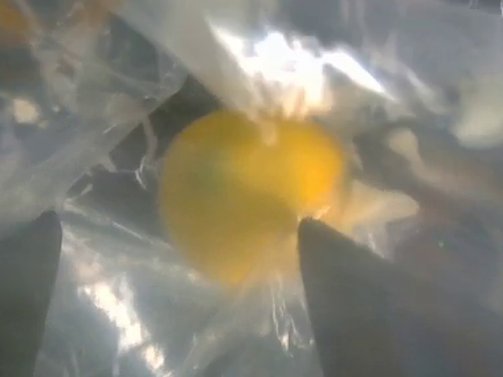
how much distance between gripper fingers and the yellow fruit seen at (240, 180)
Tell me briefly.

roughly 0.026 metres

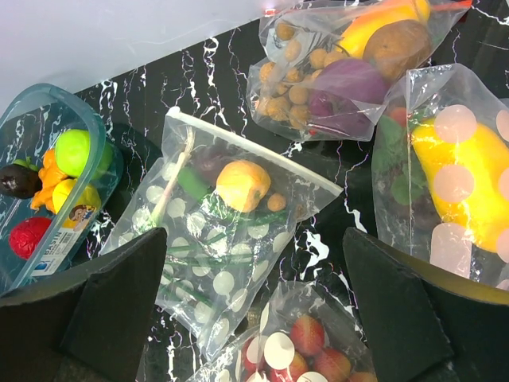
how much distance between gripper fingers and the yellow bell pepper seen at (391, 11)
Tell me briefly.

roughly 0.298 metres

